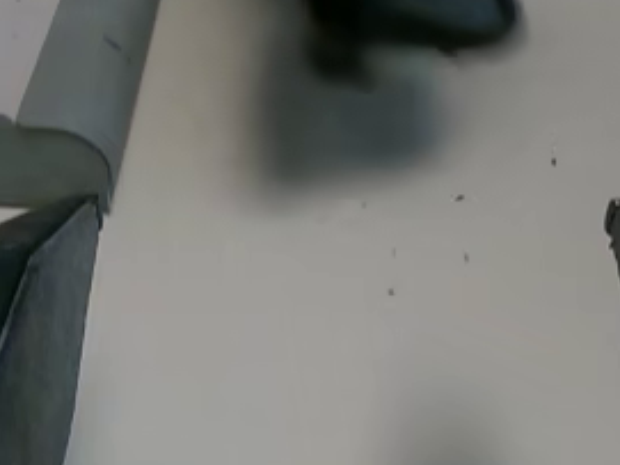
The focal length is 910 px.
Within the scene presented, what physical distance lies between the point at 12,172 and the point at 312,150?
0.072 metres

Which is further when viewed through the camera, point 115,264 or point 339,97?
point 339,97

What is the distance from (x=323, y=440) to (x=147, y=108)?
0.102 metres

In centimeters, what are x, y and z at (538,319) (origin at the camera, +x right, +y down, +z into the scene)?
(4.8, 1.8, 19.4)

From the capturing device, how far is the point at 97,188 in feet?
0.662

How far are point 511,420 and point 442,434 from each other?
0.014 metres

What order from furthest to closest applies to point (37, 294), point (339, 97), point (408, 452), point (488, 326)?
point (339, 97)
point (488, 326)
point (408, 452)
point (37, 294)

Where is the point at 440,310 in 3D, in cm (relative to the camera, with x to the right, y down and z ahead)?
(2.7, 1.6, 19.4)

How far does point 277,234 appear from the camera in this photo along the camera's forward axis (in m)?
0.205

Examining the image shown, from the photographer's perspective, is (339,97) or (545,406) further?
(339,97)

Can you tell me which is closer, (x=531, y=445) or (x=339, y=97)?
(x=531, y=445)

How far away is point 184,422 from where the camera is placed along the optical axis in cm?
17.2

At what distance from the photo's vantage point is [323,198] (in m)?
0.214

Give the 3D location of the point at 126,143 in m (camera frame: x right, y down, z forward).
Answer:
(-0.045, -0.022, 0.221)

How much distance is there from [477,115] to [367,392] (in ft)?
0.298

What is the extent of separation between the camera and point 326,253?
7.98 inches

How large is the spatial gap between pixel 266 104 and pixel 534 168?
0.230ft

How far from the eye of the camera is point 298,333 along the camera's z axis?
0.616ft

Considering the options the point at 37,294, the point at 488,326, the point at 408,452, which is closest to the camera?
the point at 37,294

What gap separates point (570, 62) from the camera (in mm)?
256

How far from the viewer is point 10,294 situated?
9.1 centimetres

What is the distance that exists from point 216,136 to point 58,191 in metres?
0.044

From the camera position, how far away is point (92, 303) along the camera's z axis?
189 mm
